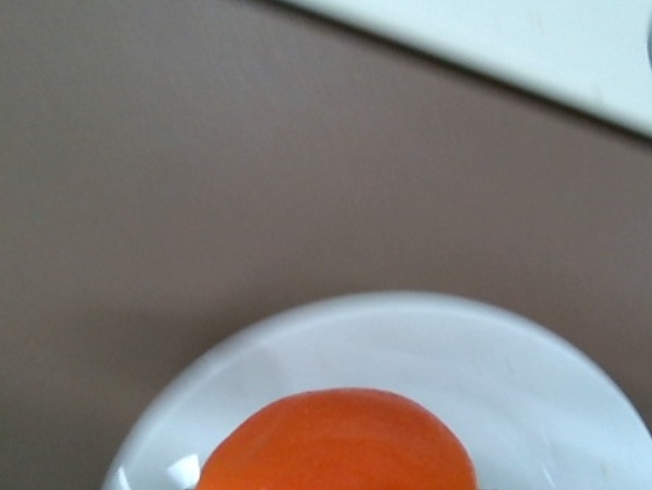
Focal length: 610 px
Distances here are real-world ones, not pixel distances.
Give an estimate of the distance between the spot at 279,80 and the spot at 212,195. roughly 5.1 centimeters
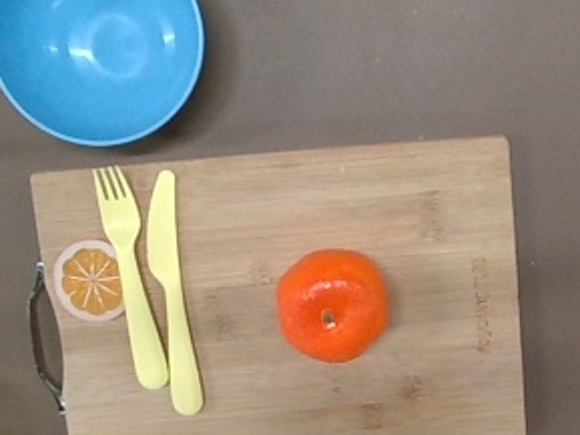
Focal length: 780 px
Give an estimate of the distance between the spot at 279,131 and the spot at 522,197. roughly 17.8 centimeters
